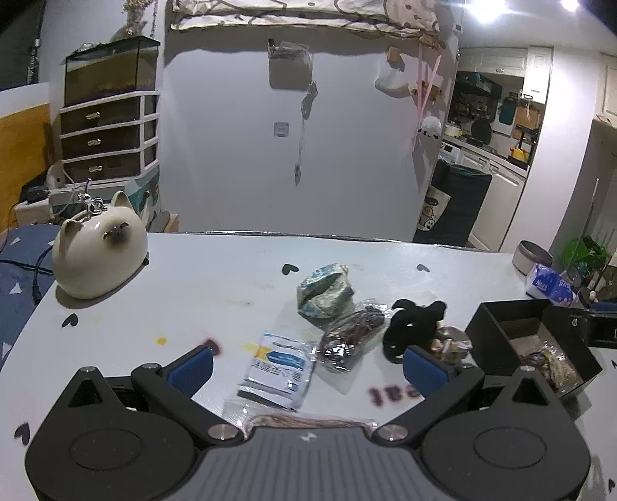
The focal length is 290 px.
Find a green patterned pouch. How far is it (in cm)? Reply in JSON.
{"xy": [324, 295], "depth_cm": 37.3}
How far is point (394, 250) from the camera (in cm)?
57.3
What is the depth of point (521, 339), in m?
0.39
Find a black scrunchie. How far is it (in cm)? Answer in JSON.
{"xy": [415, 326], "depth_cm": 33.6}
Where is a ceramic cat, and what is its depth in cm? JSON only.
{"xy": [98, 256], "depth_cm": 32.4}
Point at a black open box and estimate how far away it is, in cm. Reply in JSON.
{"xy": [540, 343], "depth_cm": 38.3}
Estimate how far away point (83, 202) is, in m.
0.32
